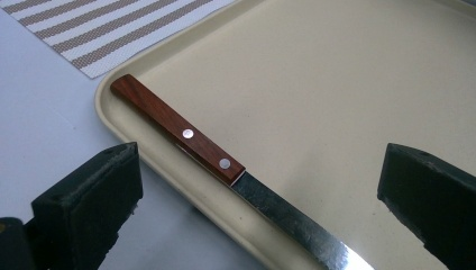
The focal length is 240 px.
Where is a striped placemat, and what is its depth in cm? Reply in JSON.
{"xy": [98, 30], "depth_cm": 19.6}
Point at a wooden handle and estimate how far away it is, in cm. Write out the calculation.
Location: (207, 153)
Edge pixels: (170, 136), (184, 119)
Size in pixels = sqrt((184 - 170)^2 + (136 - 119)^2) = 22 px
Physical size ≈ 1.2 cm
Distance from the camera = focal length * physical size / size in pixels = 240 * 1.2 / 22 = 13.1 cm
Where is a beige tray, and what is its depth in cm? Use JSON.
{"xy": [310, 81], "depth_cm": 19.2}
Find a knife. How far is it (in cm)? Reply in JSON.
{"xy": [329, 250], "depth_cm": 11.8}
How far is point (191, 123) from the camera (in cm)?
15.6
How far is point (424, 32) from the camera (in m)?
0.264
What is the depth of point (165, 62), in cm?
18.1
